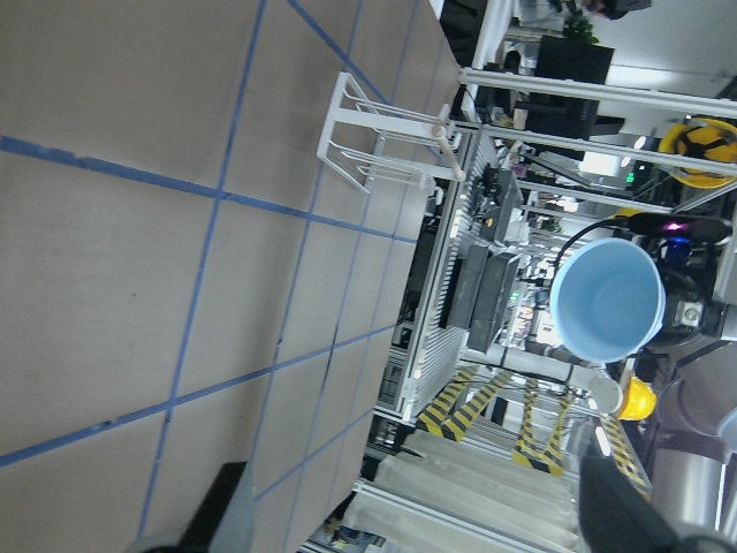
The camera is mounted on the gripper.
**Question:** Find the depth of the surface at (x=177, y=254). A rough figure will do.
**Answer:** 550 mm

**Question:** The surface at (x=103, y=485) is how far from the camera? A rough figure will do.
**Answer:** 529 mm

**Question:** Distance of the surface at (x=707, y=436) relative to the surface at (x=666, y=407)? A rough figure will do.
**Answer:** 59 mm

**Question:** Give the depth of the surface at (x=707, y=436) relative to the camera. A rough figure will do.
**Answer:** 590 mm

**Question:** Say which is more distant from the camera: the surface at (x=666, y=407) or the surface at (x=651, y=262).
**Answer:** the surface at (x=666, y=407)

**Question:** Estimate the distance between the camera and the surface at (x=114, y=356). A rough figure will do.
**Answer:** 500 mm

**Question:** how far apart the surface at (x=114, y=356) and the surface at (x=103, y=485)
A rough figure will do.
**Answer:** 138 mm

